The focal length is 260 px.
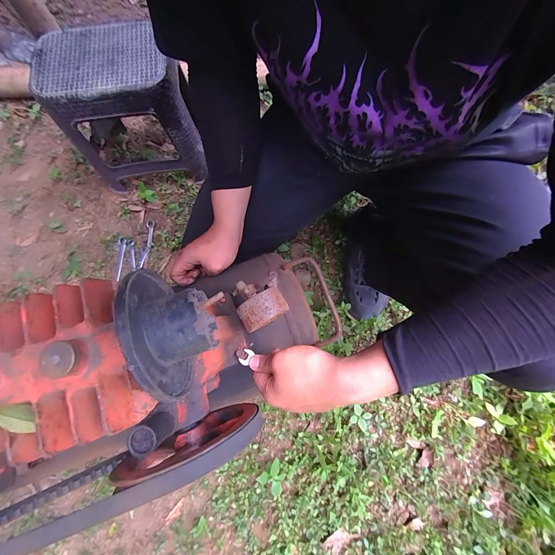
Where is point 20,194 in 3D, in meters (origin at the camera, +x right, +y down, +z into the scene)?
(-0.777, -0.251, 0.781)

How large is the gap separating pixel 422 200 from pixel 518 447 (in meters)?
0.60

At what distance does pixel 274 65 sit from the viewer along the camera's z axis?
0.861 ft

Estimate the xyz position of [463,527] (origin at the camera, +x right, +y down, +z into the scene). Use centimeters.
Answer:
(37.7, 50.8, 52.4)

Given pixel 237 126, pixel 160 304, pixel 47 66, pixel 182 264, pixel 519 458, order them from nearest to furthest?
pixel 160 304 → pixel 237 126 → pixel 182 264 → pixel 47 66 → pixel 519 458

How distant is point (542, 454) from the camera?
0.53m

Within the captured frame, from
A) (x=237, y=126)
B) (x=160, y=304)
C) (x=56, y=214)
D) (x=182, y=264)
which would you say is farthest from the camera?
(x=56, y=214)

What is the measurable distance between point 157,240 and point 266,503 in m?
0.70

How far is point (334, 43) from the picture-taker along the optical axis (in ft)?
0.71

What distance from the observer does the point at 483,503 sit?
1.762 ft

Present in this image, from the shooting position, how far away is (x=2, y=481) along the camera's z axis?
316 mm

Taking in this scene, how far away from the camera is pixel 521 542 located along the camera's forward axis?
1.708 ft

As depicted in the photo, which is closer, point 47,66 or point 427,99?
point 427,99

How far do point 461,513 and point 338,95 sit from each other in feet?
2.59

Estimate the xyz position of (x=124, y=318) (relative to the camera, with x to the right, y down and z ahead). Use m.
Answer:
(-0.074, 0.020, 0.125)

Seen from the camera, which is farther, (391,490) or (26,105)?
(26,105)

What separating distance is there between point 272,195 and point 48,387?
0.39 metres

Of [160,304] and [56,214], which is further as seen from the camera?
[56,214]

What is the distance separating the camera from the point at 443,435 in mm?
579

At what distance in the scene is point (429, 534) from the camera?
532mm

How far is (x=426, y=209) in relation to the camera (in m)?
0.39

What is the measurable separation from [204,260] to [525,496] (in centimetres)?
80.6

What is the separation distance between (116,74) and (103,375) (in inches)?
24.30
